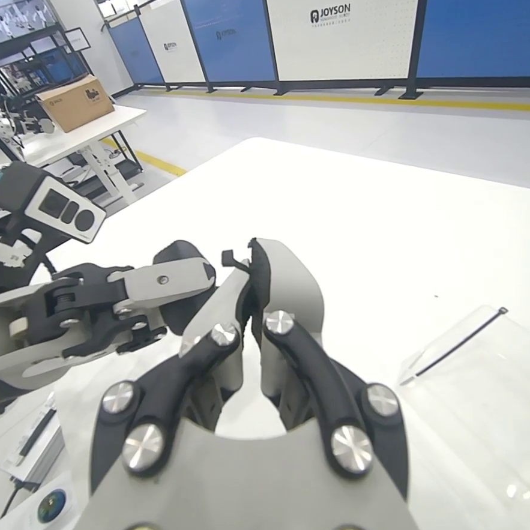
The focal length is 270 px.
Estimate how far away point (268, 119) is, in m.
2.351
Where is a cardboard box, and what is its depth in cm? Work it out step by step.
Position in the image: (73, 104)
Edges: (48, 114), (104, 89)
Span in pixels = √((104 - 48)² + (114 - 89)²) = 61 px
Actual span ≈ 30.5 cm
Depth = focal length · actual span / span in pixels = 270 · 30.5 / 61 = 135.0 cm
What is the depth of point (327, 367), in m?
0.074
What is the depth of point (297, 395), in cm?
8.0
